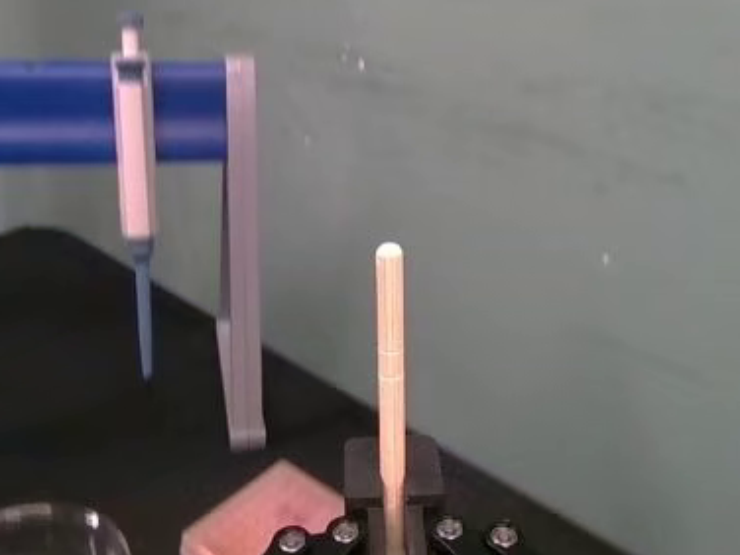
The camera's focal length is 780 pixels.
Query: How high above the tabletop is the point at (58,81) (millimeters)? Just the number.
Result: 260
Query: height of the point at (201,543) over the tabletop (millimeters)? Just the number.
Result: 55
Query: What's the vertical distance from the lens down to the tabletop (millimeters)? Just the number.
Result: 390
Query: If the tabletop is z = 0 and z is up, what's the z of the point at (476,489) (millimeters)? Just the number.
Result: 0
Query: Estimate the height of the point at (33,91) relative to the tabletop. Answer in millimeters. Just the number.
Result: 253
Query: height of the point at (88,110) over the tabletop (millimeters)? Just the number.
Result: 241
